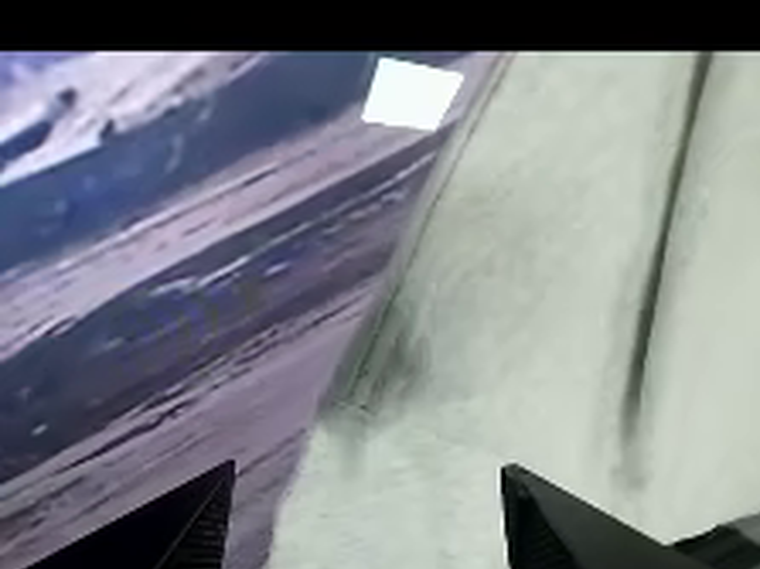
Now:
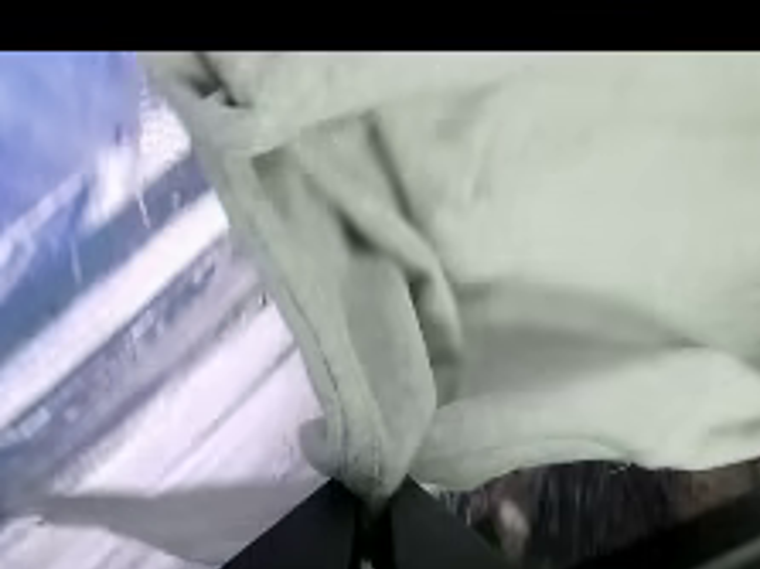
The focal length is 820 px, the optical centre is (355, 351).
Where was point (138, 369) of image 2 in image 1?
[348, 252]
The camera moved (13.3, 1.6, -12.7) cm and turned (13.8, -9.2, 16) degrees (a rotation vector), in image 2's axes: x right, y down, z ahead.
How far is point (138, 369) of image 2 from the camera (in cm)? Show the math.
Match in image 1: (348, 252)
Lens distortion: small
Corrected for the turn = (348, 252) rotated by (-13.8, 9.2, -16) degrees = (480, 436)
Parallax in x = 480 − 138 = 342 px
Pixels from centre = 480 − 355 = 125 px
Depth = (focal length × move right − pixels from centre × move ahead) ÷ parallax = (820 × 13.3 − 125 × (-12.7)) ÷ 342 = (10906 − (-1587.5)) ÷ 342 = 12493.5 ÷ 342 = 36.5 cm
